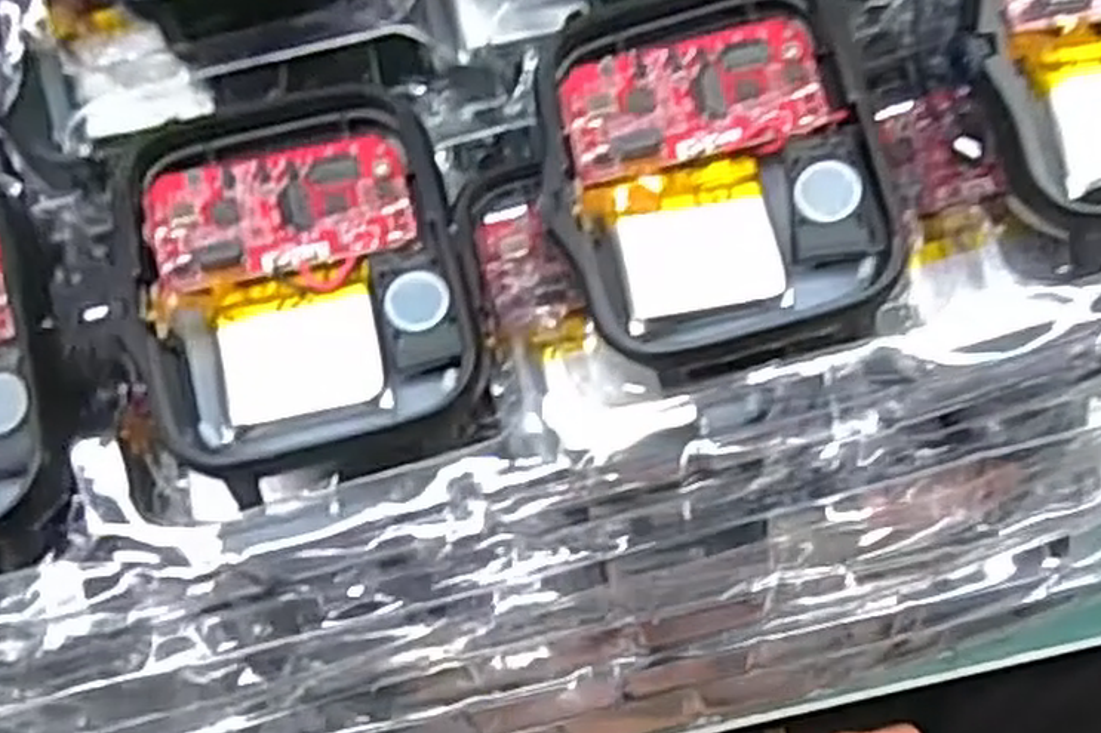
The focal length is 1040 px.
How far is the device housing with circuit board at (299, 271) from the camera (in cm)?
12.0
